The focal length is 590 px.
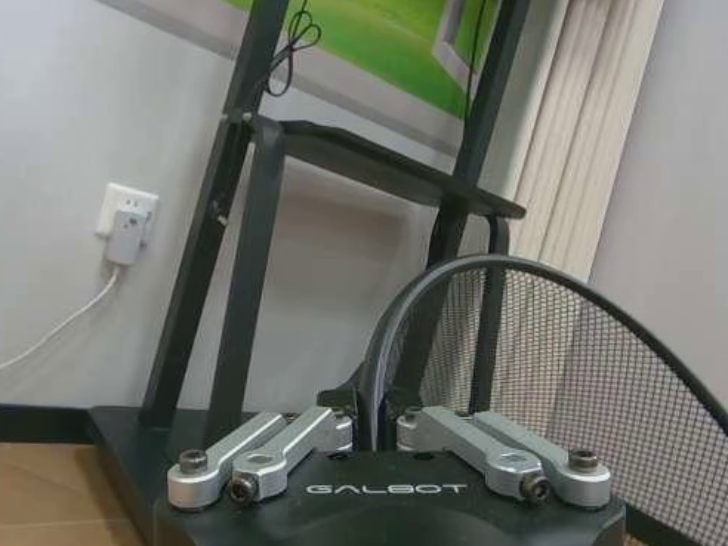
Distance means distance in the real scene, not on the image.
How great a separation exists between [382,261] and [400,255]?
4.9 cm

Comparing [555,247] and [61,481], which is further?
[555,247]

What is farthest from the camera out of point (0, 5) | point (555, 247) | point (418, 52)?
point (555, 247)

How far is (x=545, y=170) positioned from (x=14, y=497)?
1.121 metres

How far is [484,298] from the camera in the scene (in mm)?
1082

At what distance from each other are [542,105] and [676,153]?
367mm

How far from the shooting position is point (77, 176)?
0.857 metres

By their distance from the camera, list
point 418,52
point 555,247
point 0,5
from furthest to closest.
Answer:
point 555,247, point 418,52, point 0,5

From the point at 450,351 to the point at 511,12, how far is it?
0.701 metres

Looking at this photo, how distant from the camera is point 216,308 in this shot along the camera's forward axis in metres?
1.035

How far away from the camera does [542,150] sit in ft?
4.090

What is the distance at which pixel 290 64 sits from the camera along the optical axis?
0.858 metres

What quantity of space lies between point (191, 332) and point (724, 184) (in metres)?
1.145

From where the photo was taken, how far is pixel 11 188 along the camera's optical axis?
2.653 feet

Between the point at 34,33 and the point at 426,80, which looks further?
the point at 426,80

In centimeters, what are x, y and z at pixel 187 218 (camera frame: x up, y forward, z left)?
(9.3, 97.2, 30.0)

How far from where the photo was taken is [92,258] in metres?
0.893

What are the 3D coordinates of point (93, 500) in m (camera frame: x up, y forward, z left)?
(-0.316, 0.788, 0.374)

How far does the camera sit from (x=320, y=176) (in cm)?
110.9

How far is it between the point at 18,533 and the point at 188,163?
58.0cm

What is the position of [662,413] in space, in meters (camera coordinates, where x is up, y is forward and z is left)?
(-0.307, 1.299, -0.650)

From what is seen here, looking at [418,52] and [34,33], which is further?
[418,52]

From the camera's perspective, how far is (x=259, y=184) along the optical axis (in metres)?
0.752
